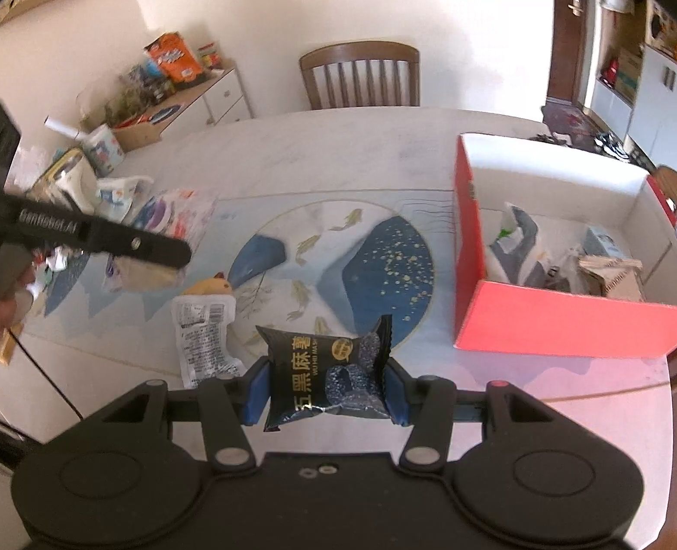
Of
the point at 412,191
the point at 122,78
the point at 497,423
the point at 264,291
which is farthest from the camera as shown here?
the point at 122,78

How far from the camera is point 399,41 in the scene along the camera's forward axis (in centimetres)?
98.4

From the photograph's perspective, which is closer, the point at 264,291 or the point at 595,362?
the point at 595,362

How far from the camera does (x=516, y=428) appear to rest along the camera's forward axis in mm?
60

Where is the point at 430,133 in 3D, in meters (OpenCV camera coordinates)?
(0.169, -0.259, 0.535)

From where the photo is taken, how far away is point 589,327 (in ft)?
0.686

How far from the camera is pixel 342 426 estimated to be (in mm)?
262

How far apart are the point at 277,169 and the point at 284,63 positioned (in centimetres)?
91.5

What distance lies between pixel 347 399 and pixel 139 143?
97.4 cm

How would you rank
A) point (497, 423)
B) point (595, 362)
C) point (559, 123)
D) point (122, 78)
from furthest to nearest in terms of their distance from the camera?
1. point (559, 123)
2. point (122, 78)
3. point (595, 362)
4. point (497, 423)

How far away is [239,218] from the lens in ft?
1.512

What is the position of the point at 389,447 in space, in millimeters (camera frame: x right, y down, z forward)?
(45, 146, 244)

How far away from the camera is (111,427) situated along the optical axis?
0.172 ft

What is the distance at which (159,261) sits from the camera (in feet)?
0.548

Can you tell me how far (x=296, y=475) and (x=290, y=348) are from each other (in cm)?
8.5

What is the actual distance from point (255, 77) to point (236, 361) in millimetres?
1306

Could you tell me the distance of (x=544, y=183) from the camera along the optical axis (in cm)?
33.7

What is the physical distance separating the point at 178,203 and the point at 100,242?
8.3 cm

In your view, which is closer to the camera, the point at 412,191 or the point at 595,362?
the point at 595,362

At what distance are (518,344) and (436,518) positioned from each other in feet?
0.869

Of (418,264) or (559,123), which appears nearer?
(418,264)

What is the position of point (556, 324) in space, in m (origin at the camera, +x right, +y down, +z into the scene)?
(0.180, 0.039, 0.219)

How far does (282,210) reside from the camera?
17.88 inches
